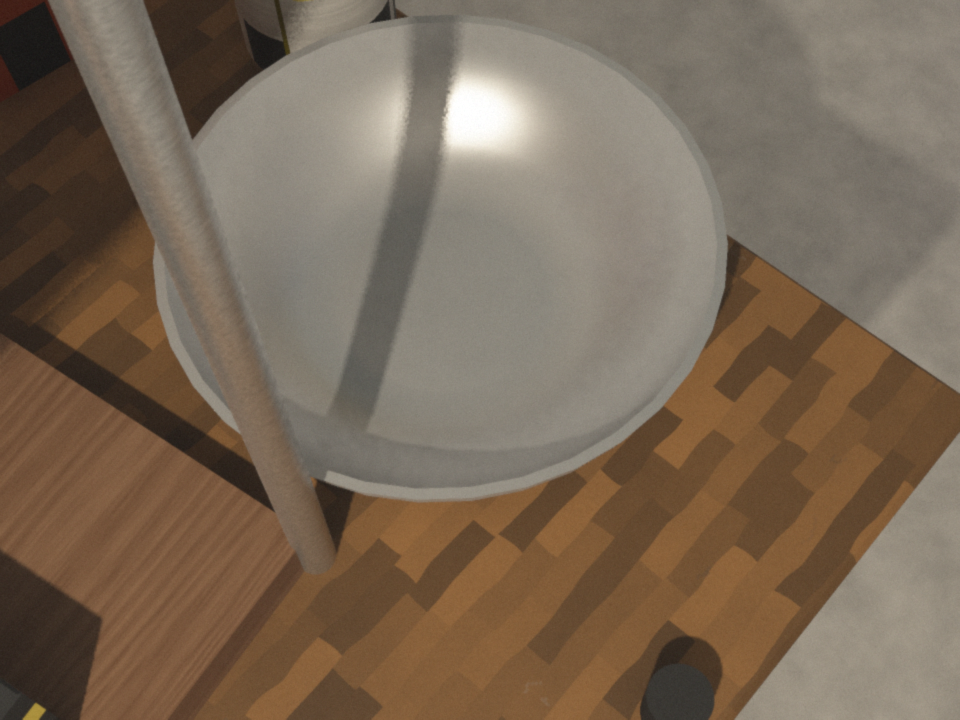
> I need to know: is the spot at pixel (212,211) over 43 centimetres from the camera?
a: No
b: Yes
a: No
> Give me the depth of the bowl at (459,253).
a: 39.8 centimetres
b: 67.5 centimetres
a: 39.8 centimetres
> Work out whether the spot at pixel (504,413) or the spot at pixel (158,193) is the more distant one.
a: the spot at pixel (504,413)
b: the spot at pixel (158,193)
a: the spot at pixel (504,413)
> Can you tell how far the spot at pixel (210,384) is from the camera?
a: 34.2 centimetres
b: 67.5 centimetres
c: 17.4 centimetres
a: 34.2 centimetres
> Could you estimate how far the spot at pixel (126,213) is from the camera?
a: 23.5 centimetres
b: 41.2 centimetres
b: 41.2 centimetres
> I'm wondering how far the spot at pixel (504,413) is from the spot at pixel (683,53).
a: 439.0 centimetres
b: 118.6 centimetres
c: 61.6 centimetres
d: 228.2 centimetres
b: 118.6 centimetres
